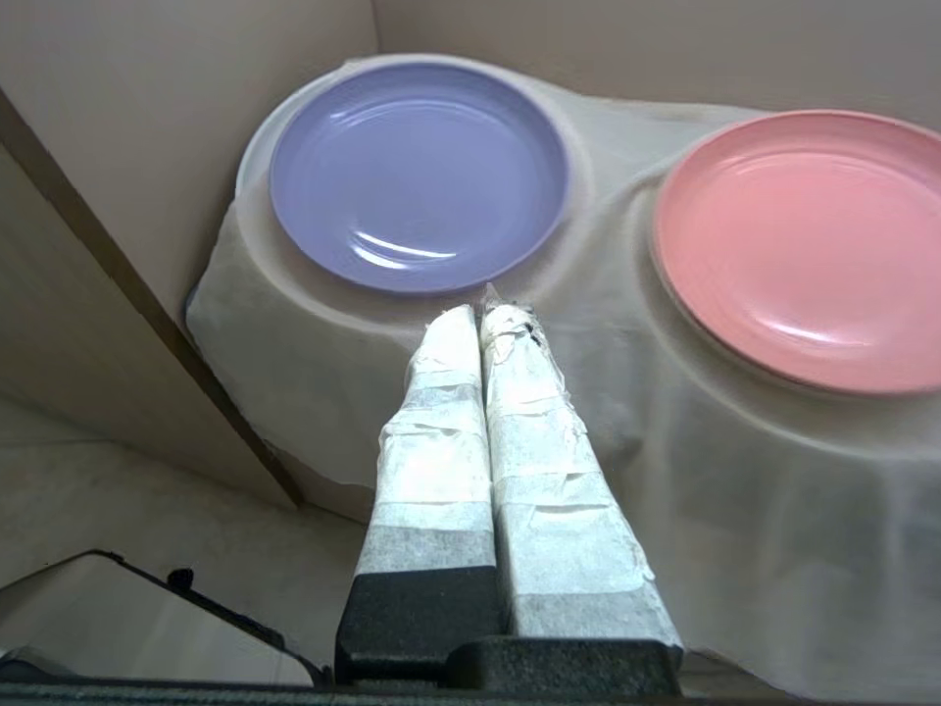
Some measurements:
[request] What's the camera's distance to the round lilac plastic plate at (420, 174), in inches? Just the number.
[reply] 17.3
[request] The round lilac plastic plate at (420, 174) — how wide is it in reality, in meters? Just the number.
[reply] 0.202
